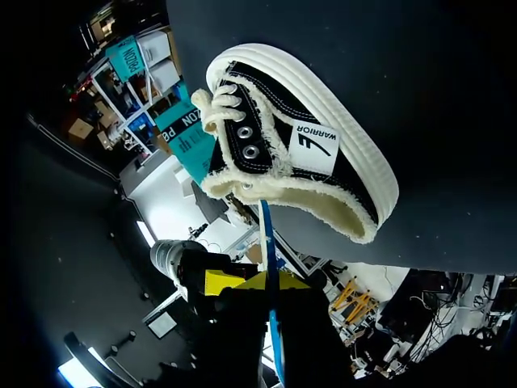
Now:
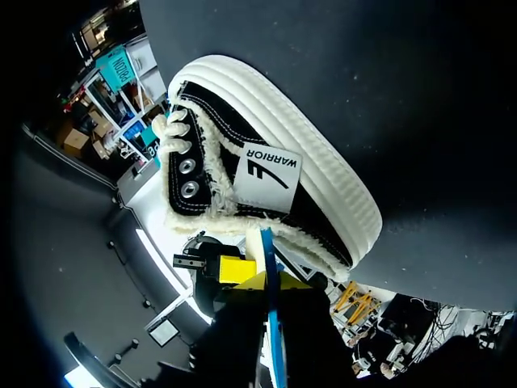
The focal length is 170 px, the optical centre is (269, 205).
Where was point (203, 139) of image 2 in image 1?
[258, 111]
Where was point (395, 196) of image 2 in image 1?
[410, 166]
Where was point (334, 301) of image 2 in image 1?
[332, 300]
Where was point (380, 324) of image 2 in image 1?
[379, 322]
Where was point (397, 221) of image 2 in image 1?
[411, 189]
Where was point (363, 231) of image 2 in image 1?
[386, 194]
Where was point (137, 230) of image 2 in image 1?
[138, 222]
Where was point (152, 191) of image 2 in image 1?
[154, 184]
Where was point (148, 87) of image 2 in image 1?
[157, 79]
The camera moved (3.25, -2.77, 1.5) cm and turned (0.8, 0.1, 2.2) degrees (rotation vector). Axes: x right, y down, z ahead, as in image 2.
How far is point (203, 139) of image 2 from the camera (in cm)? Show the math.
Same point in image 1: (258, 111)
Lens distortion: too large to triangulate
Depth by eye ~ 10.3 cm
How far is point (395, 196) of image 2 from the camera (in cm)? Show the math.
Same point in image 1: (410, 166)
Lens distortion: too large to triangulate
Depth by eye ~ 8.2 cm
